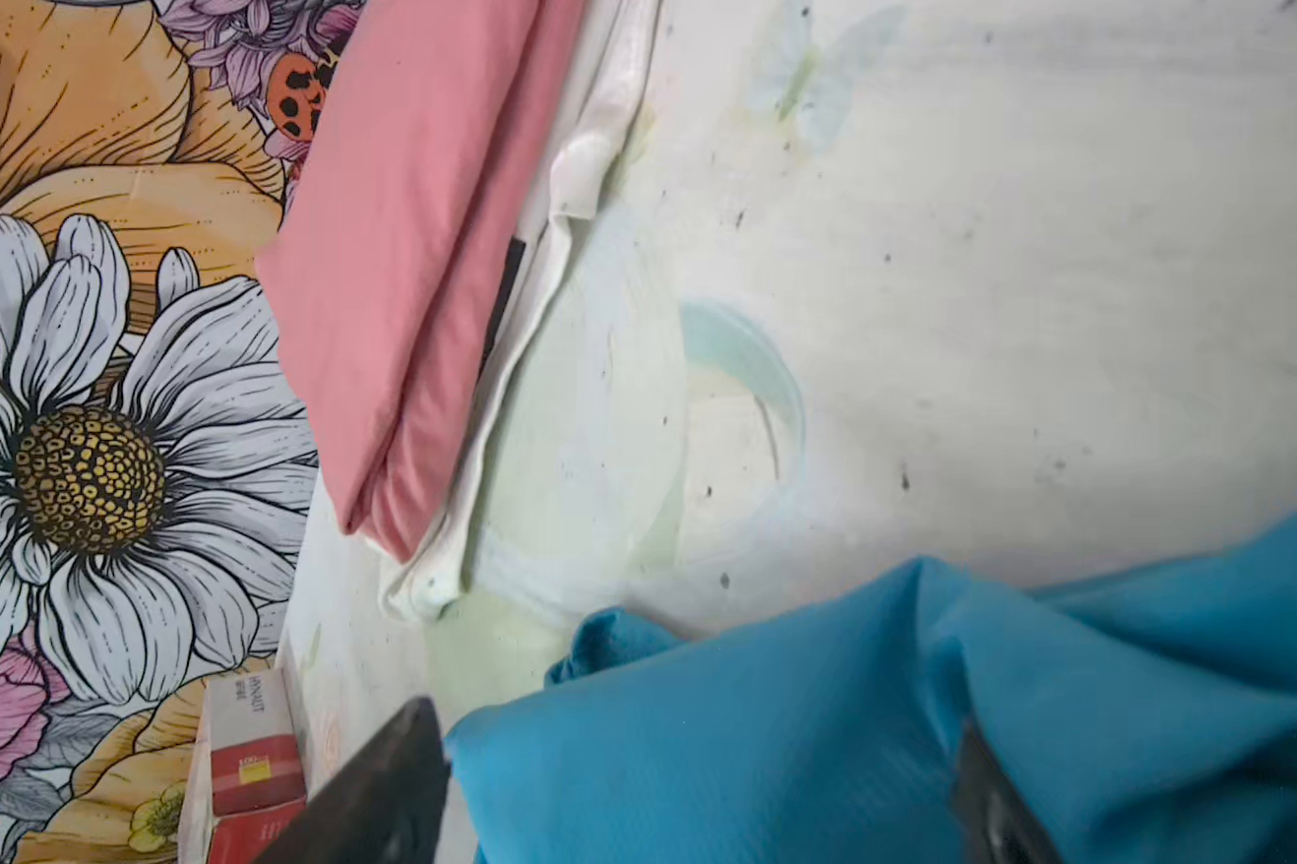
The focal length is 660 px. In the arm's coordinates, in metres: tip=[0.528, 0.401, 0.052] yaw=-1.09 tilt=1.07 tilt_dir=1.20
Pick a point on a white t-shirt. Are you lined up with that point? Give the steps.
White t-shirt: at (593, 139)
Where the gripper would land if lowered straight down: (872, 687)
Gap right in the image ≈ -0.089 m
Gap up in the image ≈ 0.139 m
Image right, in the arm's axes = (cos(yaw), sin(yaw)) = (cos(-1.09), sin(-1.09)) = (0.462, -0.887)
Image up, in the arm's axes = (-sin(yaw), cos(yaw)) = (0.887, 0.462)
Move = gap right × image right + gap up × image up = -0.089 × (0.462, -0.887) + 0.139 × (0.887, 0.462) = (0.082, 0.143) m
Target = tip + move = (0.528, 0.401) + (0.082, 0.143) = (0.610, 0.544) m
Distance to move = √(0.082² + 0.143²) = 0.165 m
Lined up (within 0.02 m)? 0.165 ≥ 0.02, so no
